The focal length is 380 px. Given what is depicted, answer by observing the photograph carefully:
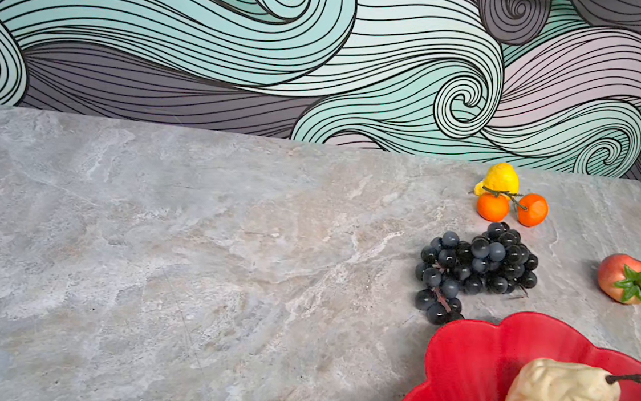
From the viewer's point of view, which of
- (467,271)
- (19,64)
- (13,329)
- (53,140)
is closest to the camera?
(13,329)

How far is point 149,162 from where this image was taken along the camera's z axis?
1.675 ft

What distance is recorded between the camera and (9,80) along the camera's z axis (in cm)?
57.9

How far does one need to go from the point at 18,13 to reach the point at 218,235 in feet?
1.159

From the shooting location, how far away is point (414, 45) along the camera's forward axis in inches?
22.80

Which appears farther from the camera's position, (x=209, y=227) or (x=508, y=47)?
(x=508, y=47)

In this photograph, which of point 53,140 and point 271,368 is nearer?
point 271,368

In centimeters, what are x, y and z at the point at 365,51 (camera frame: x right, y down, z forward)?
(7.2, -20.3, 58.2)

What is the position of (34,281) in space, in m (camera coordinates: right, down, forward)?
(-0.223, 0.063, 0.355)

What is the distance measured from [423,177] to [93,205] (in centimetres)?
40.4

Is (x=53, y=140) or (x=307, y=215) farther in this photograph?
(x=53, y=140)

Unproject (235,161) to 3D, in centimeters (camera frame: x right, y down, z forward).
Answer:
(-10.4, -4.4, 53.6)

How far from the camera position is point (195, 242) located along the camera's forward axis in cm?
40.9

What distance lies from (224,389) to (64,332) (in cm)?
12.6

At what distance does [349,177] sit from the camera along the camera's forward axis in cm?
54.3

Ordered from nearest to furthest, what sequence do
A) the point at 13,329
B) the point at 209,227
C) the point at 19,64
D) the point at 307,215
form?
1. the point at 13,329
2. the point at 209,227
3. the point at 307,215
4. the point at 19,64

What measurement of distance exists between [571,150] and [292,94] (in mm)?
529

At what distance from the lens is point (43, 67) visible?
22.52 inches

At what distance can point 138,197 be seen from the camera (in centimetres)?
45.6

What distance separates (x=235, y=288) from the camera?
365mm

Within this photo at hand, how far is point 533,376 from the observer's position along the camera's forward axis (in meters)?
0.240

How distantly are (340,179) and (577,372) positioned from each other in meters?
0.371

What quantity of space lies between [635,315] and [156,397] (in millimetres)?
492
